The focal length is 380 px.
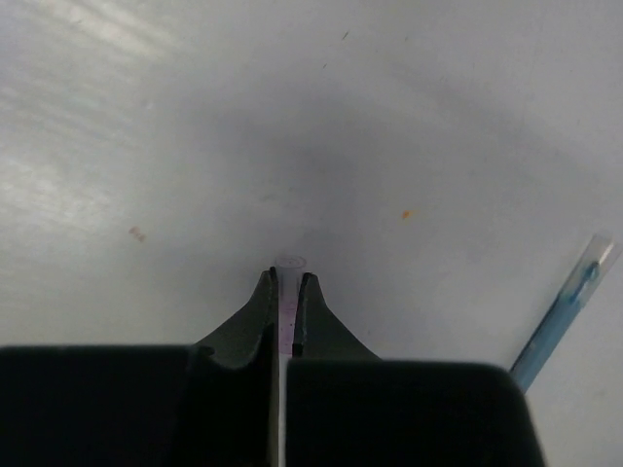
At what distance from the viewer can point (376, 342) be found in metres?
0.185

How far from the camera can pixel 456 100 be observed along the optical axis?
15.2 centimetres

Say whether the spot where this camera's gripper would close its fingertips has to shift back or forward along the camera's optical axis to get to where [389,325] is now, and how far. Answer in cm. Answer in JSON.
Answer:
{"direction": "forward", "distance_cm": 3.4}

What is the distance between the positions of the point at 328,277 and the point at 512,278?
101 mm

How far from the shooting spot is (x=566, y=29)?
0.507 feet

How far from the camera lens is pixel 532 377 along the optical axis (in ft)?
0.720

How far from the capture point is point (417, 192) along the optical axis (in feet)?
0.532

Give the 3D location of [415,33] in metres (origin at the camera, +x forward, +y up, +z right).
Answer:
(0.139, 0.074, 0.039)

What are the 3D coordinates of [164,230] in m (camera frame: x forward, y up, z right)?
(0.140, 0.002, -0.054)

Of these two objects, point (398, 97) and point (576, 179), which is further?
point (576, 179)

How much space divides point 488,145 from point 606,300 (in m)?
0.137

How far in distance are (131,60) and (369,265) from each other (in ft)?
0.386

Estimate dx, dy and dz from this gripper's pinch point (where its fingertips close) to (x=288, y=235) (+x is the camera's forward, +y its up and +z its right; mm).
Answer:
(4, 18, -3)

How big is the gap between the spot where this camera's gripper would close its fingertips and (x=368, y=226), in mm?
40

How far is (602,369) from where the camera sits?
0.245 meters

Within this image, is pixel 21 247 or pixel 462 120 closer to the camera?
pixel 21 247

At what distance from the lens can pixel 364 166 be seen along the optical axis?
0.152 metres

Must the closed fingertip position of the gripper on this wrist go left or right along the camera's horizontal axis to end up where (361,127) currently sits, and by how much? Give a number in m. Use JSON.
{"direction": "right", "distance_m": 0.026}

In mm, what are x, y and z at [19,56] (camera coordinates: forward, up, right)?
(111, 53, -85)

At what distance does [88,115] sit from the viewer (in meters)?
0.121

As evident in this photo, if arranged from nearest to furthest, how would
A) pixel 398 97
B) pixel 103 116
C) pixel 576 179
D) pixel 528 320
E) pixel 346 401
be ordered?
1. pixel 346 401
2. pixel 103 116
3. pixel 398 97
4. pixel 576 179
5. pixel 528 320

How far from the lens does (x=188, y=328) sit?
0.511 ft

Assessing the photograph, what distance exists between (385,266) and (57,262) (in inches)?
5.08

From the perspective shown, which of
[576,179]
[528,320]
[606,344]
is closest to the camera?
[576,179]

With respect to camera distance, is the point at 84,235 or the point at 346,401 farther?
the point at 84,235

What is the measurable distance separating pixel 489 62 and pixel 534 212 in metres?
0.077

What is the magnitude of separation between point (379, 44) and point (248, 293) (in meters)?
0.108
